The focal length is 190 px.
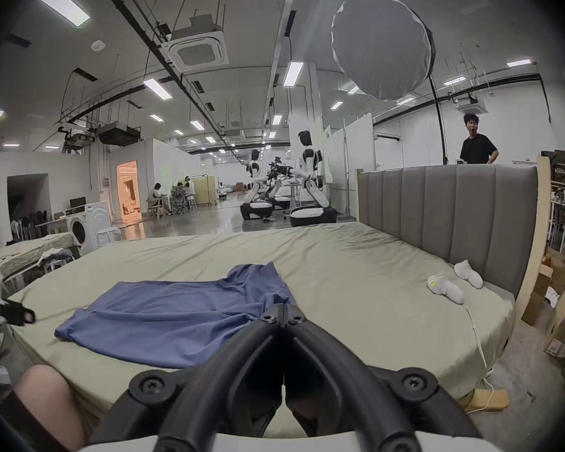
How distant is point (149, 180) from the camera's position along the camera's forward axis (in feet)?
20.306

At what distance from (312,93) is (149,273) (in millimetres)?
7325

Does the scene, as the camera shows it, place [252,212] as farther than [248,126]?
No

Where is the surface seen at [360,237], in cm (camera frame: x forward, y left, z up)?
(94.6, -41.1, -5.8)

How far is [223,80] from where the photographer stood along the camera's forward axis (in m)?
5.845

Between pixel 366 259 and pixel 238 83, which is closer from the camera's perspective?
pixel 366 259

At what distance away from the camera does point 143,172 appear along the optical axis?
609.1 centimetres

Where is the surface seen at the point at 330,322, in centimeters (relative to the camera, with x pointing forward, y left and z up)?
(36.4, -10.3, -20.6)

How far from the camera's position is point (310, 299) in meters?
0.457

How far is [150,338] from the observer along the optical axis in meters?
0.298

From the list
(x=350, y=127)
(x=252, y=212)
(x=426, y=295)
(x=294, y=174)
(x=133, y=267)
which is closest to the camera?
(x=426, y=295)

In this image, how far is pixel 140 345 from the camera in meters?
0.270

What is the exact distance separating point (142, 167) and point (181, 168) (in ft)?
5.702

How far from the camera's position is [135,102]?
545.2 centimetres

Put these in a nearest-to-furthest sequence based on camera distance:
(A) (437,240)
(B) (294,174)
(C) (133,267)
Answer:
(A) (437,240)
(C) (133,267)
(B) (294,174)

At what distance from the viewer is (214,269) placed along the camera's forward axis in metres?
0.670

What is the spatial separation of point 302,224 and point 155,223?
15.839 feet

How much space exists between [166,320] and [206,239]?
76.2 centimetres

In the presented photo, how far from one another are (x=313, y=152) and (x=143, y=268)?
8.265ft

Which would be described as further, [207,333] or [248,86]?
[248,86]

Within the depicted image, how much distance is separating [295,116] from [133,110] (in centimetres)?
709.6

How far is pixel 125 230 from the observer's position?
4.424 metres

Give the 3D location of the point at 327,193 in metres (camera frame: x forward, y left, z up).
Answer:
(4.499, -1.097, 0.796)
